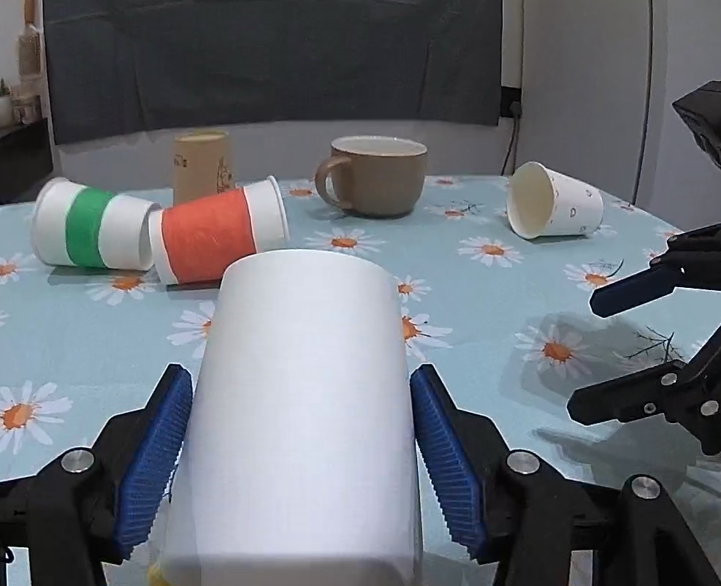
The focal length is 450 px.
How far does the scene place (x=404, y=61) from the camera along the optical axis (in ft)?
3.273

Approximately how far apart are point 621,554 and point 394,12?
1127 millimetres

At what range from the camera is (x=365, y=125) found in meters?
1.051

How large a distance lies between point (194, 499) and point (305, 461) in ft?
0.089

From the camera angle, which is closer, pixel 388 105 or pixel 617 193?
pixel 617 193

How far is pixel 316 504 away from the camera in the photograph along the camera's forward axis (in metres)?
0.084

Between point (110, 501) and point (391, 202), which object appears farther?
point (391, 202)

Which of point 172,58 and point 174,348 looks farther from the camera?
point 172,58

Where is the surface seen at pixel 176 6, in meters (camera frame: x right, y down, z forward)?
(-0.389, -0.635, 0.787)

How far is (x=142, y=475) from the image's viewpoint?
0.249 ft

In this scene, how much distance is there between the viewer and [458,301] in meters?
0.307

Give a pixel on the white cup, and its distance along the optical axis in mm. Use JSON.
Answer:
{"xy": [299, 429], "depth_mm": 95}

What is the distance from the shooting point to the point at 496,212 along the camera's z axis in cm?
48.6

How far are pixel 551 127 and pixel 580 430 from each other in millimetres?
1042

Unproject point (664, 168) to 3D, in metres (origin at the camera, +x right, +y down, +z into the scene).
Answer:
(0.626, -0.232, 0.735)

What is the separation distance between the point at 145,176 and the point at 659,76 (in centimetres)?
116.3

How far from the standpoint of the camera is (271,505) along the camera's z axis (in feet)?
0.271

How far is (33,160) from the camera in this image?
2.515 feet
